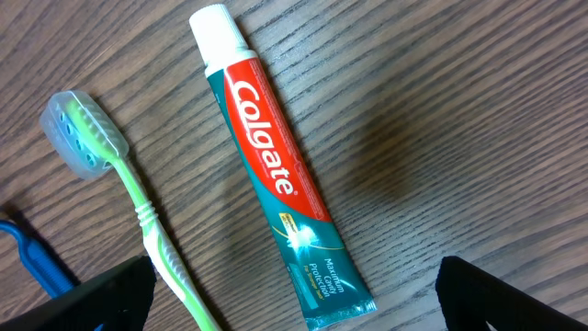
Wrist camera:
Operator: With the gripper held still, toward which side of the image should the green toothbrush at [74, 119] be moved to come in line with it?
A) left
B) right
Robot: B
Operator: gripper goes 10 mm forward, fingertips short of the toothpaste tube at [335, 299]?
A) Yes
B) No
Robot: A
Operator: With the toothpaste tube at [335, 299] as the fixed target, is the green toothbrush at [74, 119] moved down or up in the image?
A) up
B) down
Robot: B
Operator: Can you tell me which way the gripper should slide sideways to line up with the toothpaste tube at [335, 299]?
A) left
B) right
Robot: B
